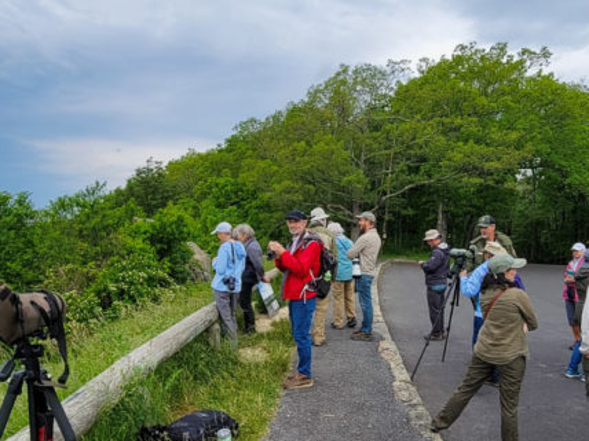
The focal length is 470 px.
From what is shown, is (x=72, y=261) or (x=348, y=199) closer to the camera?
(x=72, y=261)

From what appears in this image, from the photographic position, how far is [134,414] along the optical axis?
3.97m

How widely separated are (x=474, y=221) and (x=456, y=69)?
45.8ft

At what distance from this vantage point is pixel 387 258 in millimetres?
30189

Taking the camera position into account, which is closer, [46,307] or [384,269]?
[46,307]

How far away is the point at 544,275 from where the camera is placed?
2329cm

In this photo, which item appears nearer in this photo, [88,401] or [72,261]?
[88,401]

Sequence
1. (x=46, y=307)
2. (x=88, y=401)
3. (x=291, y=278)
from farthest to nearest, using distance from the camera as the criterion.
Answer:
(x=291, y=278) > (x=88, y=401) > (x=46, y=307)

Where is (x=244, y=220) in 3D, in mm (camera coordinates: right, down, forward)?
(-3886, 21, 34575)

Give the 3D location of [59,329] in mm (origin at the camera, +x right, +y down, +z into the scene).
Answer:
(-1228, 573, 2267)

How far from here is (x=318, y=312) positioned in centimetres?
764

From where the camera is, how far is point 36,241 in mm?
15843

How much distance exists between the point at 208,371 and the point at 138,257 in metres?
6.88

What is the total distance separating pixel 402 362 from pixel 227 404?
2847mm

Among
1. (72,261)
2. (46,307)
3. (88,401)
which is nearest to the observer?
(46,307)

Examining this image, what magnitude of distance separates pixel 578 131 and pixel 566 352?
2952 cm

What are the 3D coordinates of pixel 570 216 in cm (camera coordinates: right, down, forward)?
(2232, -29, 4508)

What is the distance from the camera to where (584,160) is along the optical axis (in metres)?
33.2

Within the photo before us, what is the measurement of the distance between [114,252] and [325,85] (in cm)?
2181

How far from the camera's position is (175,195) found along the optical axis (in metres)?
54.5

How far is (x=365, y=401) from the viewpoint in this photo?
532 centimetres

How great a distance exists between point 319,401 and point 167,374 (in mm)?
1733

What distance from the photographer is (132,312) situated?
8.66m
